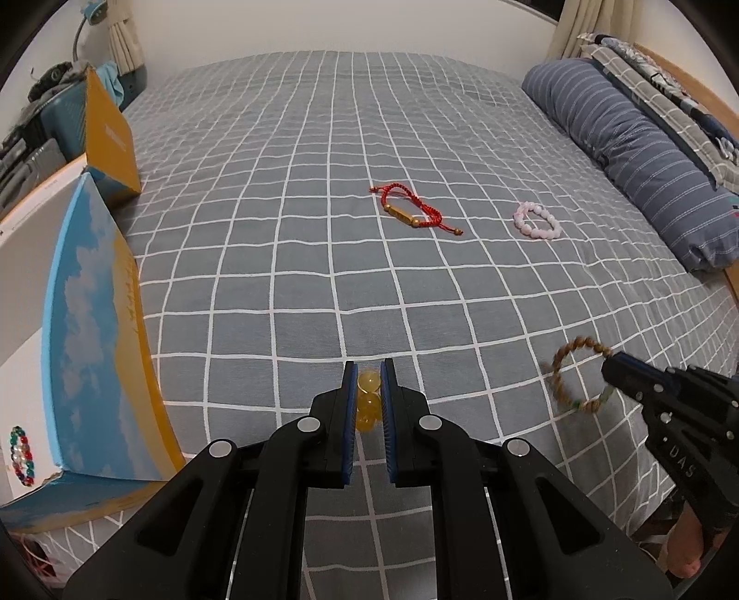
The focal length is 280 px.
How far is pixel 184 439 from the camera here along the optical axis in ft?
0.473

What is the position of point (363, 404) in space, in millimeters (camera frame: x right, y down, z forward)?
(-1, 41, 110)

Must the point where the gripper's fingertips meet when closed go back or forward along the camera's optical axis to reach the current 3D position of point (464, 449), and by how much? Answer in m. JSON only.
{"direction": "back", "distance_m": 0.068}

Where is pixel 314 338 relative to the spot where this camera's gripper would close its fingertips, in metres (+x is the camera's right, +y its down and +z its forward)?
(-0.036, -0.010, 0.065)

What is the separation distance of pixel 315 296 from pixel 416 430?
0.157 metres

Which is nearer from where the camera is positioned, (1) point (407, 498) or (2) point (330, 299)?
(1) point (407, 498)

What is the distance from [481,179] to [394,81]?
525 millimetres

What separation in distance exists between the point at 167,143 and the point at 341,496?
631 mm

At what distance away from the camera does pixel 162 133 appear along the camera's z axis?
0.428 meters

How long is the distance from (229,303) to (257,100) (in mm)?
587

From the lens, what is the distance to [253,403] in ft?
0.540

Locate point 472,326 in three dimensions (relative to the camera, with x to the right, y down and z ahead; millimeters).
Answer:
(81, 18, 208)

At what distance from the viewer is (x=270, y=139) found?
1.241 ft

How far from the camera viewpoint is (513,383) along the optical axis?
187mm

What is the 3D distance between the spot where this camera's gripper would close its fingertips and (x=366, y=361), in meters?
0.061

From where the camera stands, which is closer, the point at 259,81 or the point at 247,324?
the point at 247,324

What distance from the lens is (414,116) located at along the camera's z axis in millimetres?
483

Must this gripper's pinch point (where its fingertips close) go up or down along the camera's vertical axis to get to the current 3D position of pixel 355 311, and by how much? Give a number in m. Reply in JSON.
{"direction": "up", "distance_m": 0.029}

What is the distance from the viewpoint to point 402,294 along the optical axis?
22.0 centimetres

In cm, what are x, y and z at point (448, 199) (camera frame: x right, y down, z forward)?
(9.4, -12.0, 30.5)

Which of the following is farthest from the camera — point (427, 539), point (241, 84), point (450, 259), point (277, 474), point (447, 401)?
point (241, 84)

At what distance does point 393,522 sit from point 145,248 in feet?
1.071

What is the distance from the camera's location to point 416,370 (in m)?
0.190

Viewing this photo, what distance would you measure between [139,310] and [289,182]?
0.214 m

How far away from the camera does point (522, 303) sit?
0.223m

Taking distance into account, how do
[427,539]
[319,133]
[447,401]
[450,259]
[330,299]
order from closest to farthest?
[427,539] < [447,401] < [330,299] < [450,259] < [319,133]

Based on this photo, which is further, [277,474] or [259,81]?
[259,81]
